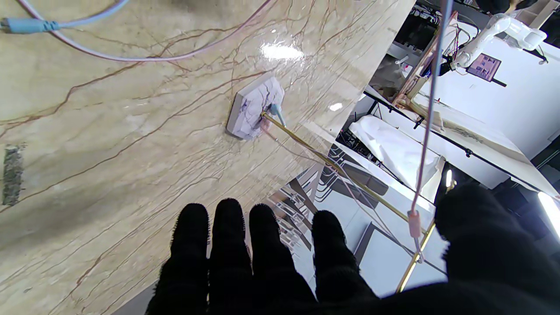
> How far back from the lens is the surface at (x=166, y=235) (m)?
It's roughly 0.348 m from the lens.
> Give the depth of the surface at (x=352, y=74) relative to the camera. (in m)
The camera is 0.573 m from the surface at (x=352, y=74).
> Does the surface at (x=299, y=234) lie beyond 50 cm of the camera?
yes
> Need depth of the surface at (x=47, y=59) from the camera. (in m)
Somewhere near 0.130 m.
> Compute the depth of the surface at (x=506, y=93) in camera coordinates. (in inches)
Estimated at 123.9 in.
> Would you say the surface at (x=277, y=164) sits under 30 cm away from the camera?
no
